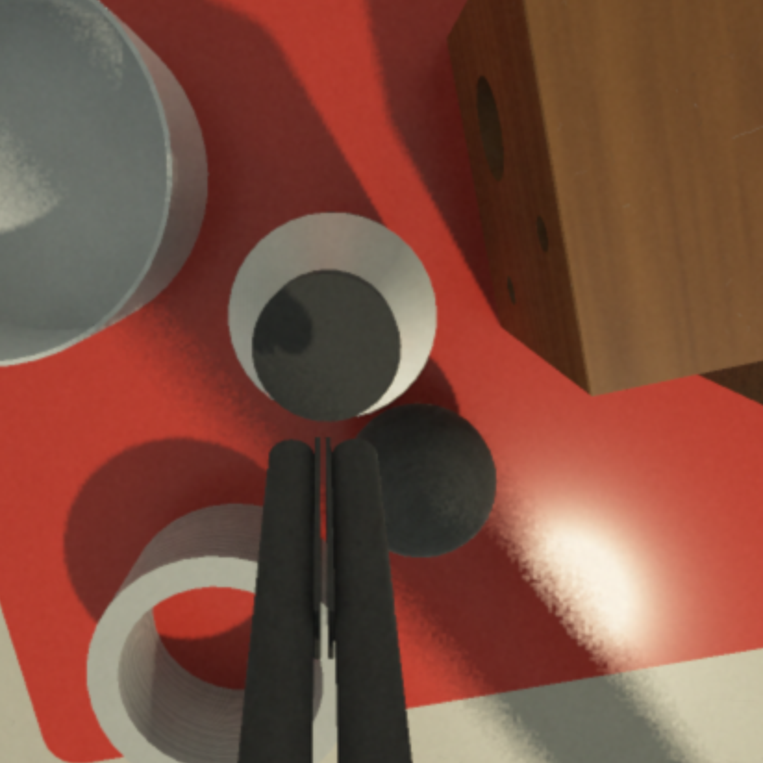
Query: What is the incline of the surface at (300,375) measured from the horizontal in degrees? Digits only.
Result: 0
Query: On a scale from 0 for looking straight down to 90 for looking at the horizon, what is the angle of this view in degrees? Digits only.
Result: 13
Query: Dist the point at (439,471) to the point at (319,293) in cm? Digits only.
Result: 12.0
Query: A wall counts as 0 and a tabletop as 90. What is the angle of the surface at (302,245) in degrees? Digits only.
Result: 26
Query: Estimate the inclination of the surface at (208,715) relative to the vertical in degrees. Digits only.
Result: 0
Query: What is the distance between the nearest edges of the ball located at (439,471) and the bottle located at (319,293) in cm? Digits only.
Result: 2.2
